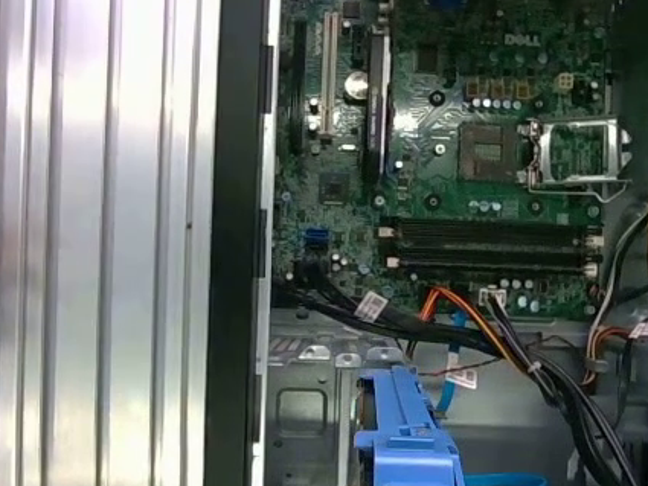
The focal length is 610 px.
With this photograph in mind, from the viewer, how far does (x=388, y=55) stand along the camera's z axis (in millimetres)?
370

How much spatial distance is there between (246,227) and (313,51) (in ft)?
0.688

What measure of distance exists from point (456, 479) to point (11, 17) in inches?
18.89

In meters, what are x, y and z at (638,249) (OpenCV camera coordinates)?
(0.234, 0.004, 0.435)

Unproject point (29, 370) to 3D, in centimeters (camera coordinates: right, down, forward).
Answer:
(-21.5, 9.4, 45.0)

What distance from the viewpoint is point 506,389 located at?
0.441 meters

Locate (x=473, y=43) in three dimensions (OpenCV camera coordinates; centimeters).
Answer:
(10.9, -14.4, 44.1)

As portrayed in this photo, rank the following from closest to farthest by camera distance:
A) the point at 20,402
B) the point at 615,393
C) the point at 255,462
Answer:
the point at 255,462 → the point at 615,393 → the point at 20,402

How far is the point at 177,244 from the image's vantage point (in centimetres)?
45.4

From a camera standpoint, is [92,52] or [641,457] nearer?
[641,457]

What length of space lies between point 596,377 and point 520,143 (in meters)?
0.174

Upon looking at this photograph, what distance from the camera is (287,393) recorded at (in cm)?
44.2

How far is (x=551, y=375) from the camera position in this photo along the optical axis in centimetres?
36.9

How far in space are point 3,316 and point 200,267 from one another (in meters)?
0.148

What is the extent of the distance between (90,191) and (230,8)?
0.228 metres

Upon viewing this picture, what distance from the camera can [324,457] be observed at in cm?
43.7

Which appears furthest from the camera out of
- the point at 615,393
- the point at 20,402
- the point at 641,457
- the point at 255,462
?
the point at 20,402

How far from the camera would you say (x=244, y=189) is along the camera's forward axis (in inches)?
10.97

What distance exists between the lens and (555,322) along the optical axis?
1.423ft

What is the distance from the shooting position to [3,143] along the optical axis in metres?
0.463

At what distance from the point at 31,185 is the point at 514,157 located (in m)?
0.353

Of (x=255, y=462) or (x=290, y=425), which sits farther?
(x=290, y=425)

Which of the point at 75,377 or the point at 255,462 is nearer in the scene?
the point at 255,462
